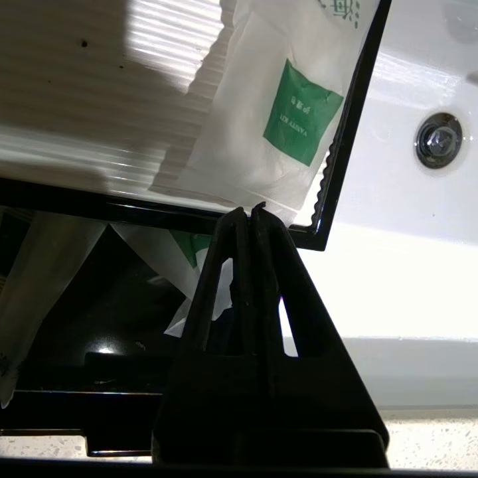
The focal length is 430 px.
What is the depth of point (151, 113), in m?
0.165
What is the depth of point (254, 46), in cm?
16.4
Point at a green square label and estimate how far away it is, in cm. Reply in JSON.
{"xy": [305, 105], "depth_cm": 17.0}
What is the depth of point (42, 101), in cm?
15.5
